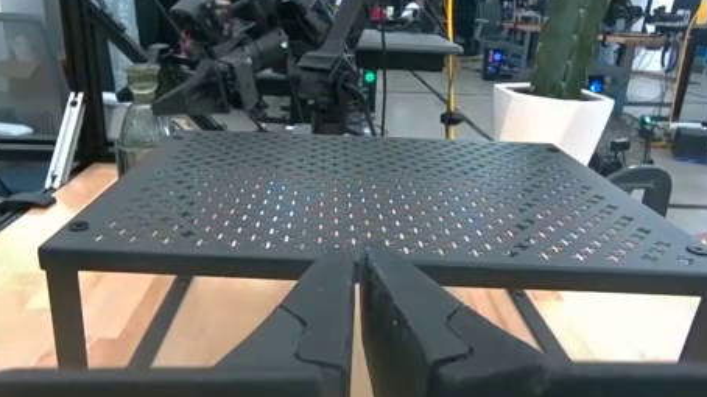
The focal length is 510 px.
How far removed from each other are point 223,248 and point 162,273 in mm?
29

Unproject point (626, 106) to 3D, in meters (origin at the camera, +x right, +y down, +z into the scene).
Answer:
(2.578, -0.876, 4.970)

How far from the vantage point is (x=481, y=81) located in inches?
208.18

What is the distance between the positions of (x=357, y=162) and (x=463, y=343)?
11.98 inches

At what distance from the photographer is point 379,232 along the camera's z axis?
0.847 ft

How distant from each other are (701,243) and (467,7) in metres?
5.257

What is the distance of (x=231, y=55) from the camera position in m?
0.517

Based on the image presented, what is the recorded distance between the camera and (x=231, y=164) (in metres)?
0.348

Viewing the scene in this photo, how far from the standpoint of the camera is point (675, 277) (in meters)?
0.238

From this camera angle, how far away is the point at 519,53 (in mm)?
5161

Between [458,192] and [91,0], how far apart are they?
614 millimetres

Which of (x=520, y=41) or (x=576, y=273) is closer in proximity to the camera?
(x=576, y=273)

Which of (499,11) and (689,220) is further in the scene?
(499,11)

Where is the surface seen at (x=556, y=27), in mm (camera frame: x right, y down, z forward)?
(232, -197, 592)

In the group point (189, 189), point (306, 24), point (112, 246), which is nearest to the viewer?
point (112, 246)

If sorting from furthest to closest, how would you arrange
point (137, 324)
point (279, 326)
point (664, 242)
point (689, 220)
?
point (689, 220), point (137, 324), point (664, 242), point (279, 326)

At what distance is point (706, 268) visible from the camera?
242 millimetres

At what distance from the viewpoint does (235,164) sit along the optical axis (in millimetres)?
349

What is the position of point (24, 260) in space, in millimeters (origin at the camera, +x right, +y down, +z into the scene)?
(-321, 61, 468)

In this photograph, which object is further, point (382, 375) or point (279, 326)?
point (382, 375)

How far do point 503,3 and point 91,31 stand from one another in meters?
5.001

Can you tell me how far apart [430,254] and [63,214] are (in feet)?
1.650

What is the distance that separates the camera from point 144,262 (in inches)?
8.76
